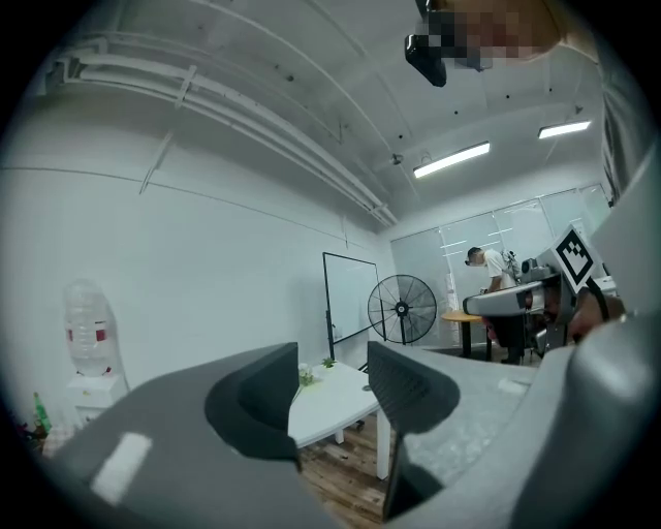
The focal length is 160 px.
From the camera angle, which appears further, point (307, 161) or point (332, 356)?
point (307, 161)

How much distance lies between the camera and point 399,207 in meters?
3.103

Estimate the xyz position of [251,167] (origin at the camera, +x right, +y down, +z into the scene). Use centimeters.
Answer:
(-85.7, -105.6, 140.5)

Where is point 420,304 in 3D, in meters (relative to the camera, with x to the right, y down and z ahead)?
(0.990, 0.425, 1.560)

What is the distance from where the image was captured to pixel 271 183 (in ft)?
5.135

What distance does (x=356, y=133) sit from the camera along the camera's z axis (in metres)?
2.059

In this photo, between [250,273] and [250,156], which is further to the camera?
[250,156]

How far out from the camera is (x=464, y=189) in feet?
7.354

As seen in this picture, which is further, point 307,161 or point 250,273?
point 307,161

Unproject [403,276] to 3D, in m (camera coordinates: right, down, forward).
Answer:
(0.803, 0.116, 1.644)

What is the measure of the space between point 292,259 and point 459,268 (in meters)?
2.698

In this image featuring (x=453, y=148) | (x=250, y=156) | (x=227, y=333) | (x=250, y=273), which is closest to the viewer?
(x=227, y=333)

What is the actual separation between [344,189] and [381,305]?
1.575m

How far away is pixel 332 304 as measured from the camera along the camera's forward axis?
4.693ft

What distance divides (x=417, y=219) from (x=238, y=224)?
305.8 centimetres

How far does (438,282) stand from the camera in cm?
247.0

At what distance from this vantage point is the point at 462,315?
1.707m

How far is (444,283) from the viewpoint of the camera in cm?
239.5

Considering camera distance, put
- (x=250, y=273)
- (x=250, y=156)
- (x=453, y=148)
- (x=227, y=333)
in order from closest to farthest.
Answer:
(x=227, y=333)
(x=250, y=273)
(x=250, y=156)
(x=453, y=148)

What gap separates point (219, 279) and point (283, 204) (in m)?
1.056

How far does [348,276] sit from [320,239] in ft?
2.010

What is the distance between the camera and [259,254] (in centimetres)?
131.6

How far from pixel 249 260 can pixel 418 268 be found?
2796mm
